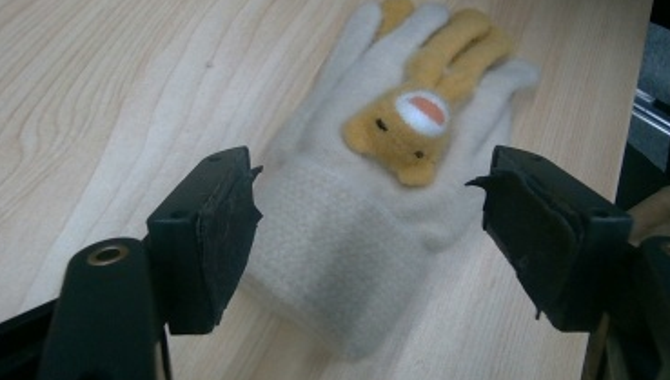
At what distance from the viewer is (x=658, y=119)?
93.7 cm

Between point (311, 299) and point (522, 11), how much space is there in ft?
0.788

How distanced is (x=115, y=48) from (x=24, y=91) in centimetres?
4.7

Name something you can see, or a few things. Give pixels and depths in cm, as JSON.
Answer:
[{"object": "glove", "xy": [385, 177], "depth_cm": 15.6}]

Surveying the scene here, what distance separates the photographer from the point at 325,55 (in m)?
0.226

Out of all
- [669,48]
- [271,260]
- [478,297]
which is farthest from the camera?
[669,48]

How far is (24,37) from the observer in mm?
202

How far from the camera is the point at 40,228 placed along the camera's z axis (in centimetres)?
17.2

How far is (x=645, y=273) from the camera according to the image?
6.4 centimetres

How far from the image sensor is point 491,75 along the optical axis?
205mm

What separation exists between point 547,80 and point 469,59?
75 mm

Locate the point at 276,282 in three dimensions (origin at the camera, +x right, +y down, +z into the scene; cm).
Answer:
(-2.1, 3.3, 14.1)

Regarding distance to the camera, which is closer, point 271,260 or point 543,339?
point 271,260

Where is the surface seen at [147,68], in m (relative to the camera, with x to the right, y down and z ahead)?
(-0.097, -0.064, 0.206)

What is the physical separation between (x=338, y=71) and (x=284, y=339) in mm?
129

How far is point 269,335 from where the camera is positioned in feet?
0.559

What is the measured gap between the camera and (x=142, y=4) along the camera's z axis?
22.0 centimetres
